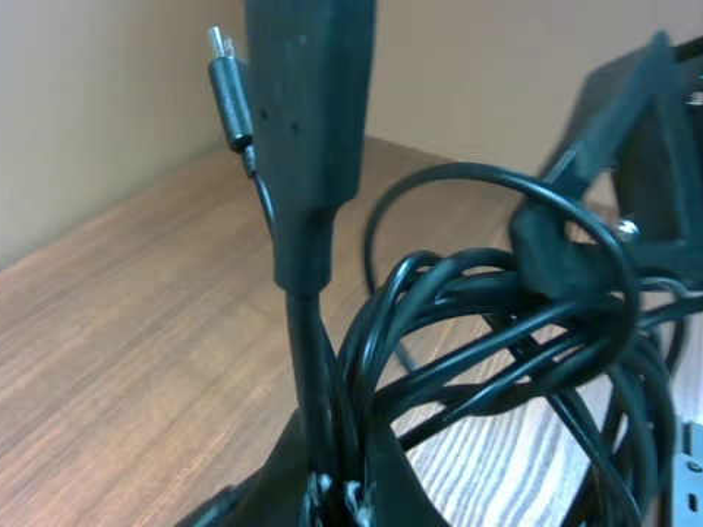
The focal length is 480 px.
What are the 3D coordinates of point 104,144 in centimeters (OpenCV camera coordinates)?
(-35.0, -16.9, 66.2)

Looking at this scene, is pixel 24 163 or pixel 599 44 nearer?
pixel 24 163

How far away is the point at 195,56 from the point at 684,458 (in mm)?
810

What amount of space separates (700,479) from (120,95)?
78.8 centimetres

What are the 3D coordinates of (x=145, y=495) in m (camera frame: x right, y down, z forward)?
(-0.171, 0.192, 0.386)

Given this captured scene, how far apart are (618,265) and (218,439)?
0.399 meters

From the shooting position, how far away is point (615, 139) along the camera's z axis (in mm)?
120

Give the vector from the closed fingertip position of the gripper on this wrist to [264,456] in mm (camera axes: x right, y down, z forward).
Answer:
(-75, 137, 324)

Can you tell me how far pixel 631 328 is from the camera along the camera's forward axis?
0.369 feet

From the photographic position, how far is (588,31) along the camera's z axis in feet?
2.149

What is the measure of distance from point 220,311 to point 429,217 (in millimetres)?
343

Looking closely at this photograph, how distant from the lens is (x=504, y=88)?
0.755m

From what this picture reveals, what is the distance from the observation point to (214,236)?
65.5 cm

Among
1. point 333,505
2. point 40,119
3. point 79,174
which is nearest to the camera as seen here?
point 333,505

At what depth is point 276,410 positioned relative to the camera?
1.490ft

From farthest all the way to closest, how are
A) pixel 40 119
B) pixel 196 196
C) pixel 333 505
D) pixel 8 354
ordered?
pixel 196 196, pixel 40 119, pixel 8 354, pixel 333 505

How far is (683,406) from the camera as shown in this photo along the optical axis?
18.98 inches

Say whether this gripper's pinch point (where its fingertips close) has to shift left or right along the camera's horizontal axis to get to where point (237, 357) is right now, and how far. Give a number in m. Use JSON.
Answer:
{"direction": "left", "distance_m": 0.117}

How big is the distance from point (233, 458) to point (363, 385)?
0.368 m

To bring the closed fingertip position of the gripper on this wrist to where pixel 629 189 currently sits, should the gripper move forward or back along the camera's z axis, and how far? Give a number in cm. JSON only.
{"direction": "forward", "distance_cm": 3.9}

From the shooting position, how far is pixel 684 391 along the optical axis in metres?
0.497

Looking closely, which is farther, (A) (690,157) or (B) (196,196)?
(B) (196,196)

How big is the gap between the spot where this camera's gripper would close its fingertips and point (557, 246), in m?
0.062

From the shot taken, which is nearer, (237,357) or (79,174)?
(237,357)

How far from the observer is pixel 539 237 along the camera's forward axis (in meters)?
0.103

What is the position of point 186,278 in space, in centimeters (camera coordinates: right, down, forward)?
(-20.6, 1.9, 58.7)

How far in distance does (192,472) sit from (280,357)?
0.141 m
